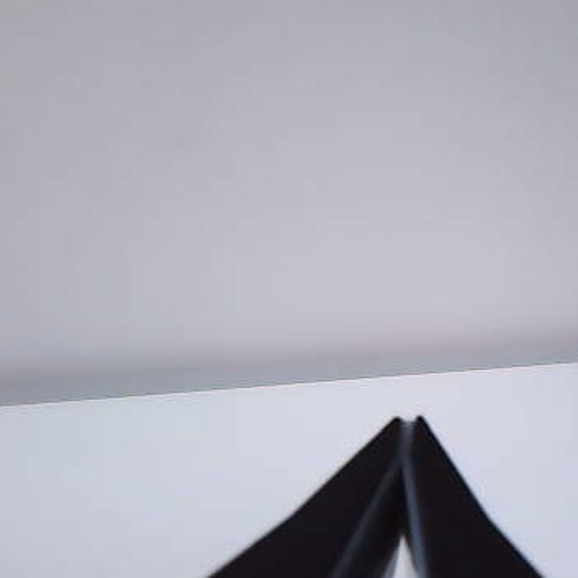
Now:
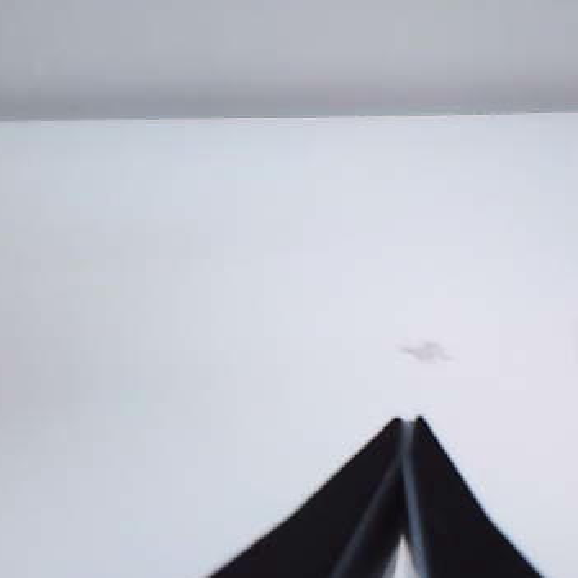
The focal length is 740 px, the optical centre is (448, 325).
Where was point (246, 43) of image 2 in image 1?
[70, 335]
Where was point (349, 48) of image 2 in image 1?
[177, 334]
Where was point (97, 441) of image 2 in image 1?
out of view
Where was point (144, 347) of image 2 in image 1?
out of view
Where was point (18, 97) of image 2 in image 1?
out of view
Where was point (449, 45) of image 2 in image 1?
[275, 327]
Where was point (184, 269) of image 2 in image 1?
out of view
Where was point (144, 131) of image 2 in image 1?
out of view
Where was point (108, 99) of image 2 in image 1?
out of view
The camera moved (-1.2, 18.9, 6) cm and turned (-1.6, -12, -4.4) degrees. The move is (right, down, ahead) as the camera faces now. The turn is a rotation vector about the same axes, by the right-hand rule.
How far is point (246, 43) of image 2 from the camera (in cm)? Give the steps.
In image 1: (70, 335)
Lens distortion: small
Corrected for the turn = (70, 335) rotated by (1.6, 12, 4.4) degrees = (250, 293)
Shift in y = 293 - 43 = 250 px
Pixels from centre = 293 - 325 = -32 px
Depth = (focal length * move down - pixels from centre * move ahead) / shift = (740 * 18.9 - (-32) * 6) / 250 = (13986 - (-192)) / 250 = 14178 / 250 = 56.7 cm
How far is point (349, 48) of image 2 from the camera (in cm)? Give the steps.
In image 1: (177, 334)
Lens distortion: small
Corrected for the turn = (177, 334) rotated by (1.6, 12, 4.4) degrees = (343, 299)
Shift in y = 299 - 48 = 251 px
Pixels from centre = 299 - 325 = -26 px
Depth = (focal length * move down - pixels from centre * move ahead) / shift = (740 * 18.9 - (-26) * 6) / 251 = (13986 - (-156)) / 251 = 14142 / 251 = 56.3 cm
